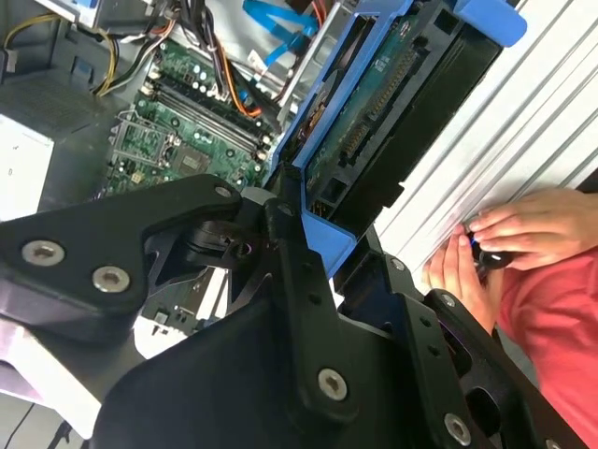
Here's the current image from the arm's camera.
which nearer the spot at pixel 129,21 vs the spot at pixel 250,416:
spot at pixel 250,416
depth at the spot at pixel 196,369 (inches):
2.6
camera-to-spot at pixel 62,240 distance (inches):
2.8
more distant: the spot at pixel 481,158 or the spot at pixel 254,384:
spot at pixel 481,158
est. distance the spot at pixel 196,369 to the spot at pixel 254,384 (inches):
0.4
